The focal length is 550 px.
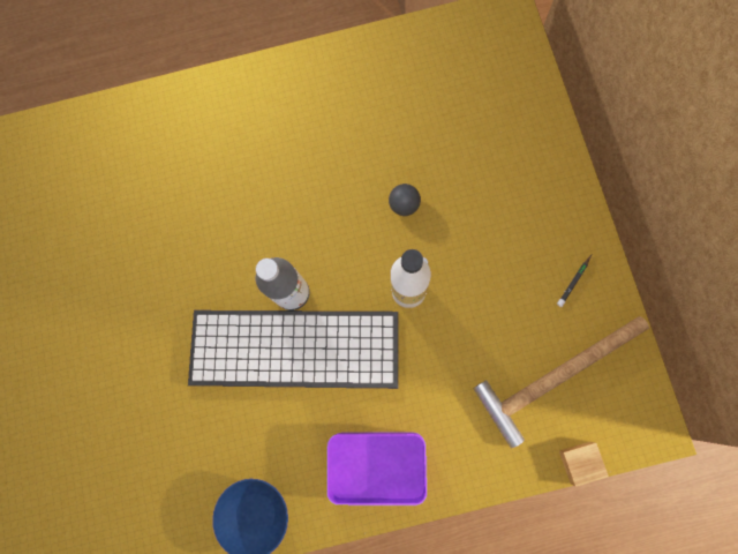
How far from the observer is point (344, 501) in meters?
0.868

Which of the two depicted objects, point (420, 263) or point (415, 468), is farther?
point (415, 468)

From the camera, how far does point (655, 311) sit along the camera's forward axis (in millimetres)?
1064

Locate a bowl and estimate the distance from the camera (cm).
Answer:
(250, 517), 89.5 cm

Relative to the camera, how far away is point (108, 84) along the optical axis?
5.890ft

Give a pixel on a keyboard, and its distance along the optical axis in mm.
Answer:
(294, 349), 937 mm

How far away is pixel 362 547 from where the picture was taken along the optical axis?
1.470 m

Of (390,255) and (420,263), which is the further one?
(390,255)

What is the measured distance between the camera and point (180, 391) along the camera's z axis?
94.7 cm

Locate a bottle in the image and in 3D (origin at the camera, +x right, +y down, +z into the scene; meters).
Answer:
[281, 283], at (-0.129, 0.009, 0.814)

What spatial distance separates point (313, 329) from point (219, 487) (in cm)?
30.2

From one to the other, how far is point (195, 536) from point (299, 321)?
386 mm

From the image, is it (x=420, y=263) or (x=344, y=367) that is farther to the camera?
(x=344, y=367)

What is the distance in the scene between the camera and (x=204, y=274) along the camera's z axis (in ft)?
3.239

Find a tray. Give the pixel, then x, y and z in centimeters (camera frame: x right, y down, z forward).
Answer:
(376, 469), at (1.2, 31.5, 90.1)

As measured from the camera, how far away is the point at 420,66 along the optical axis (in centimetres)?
104.9

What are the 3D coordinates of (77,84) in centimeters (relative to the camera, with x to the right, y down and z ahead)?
(-95.4, -62.9, 180.1)

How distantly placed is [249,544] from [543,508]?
0.901 metres

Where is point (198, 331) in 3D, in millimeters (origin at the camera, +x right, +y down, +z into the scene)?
(-294, 95, 949)

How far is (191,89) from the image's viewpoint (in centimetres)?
106.4

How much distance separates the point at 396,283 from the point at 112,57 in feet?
5.005
